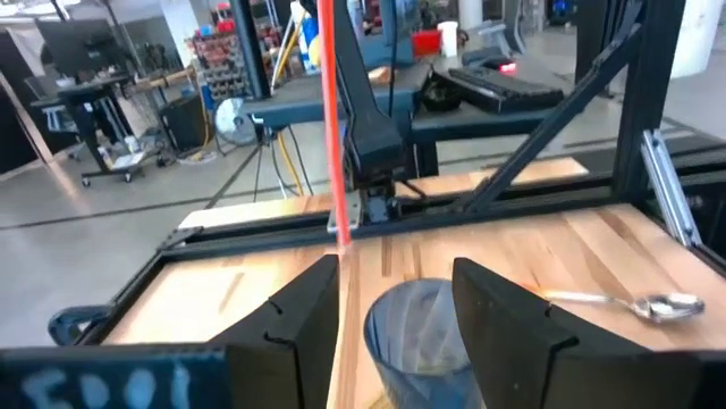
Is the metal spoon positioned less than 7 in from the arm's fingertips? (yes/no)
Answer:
no
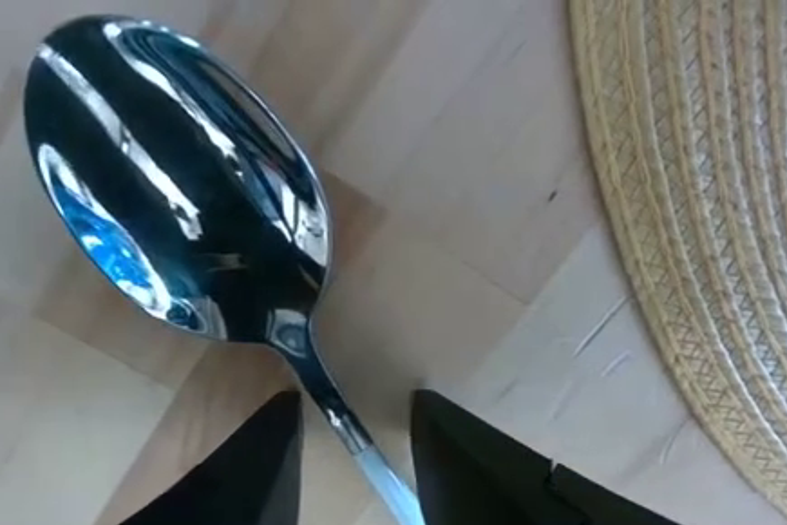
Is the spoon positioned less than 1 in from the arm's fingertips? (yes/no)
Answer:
no
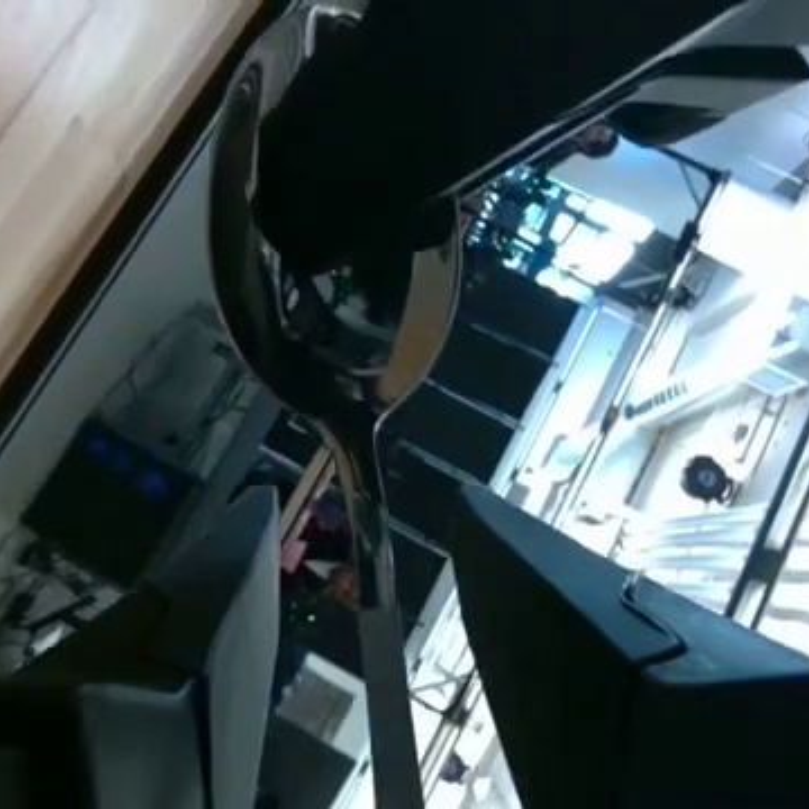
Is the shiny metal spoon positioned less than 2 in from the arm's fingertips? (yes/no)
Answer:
yes
